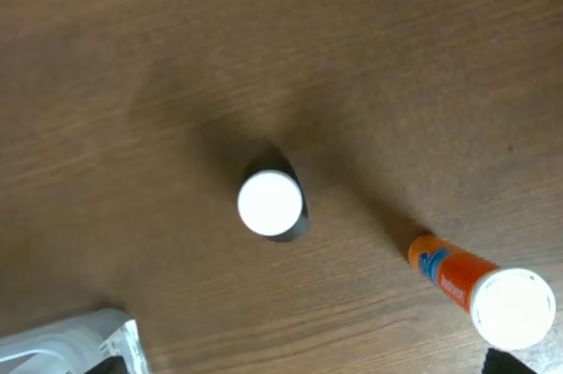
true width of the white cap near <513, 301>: 3 centimeters
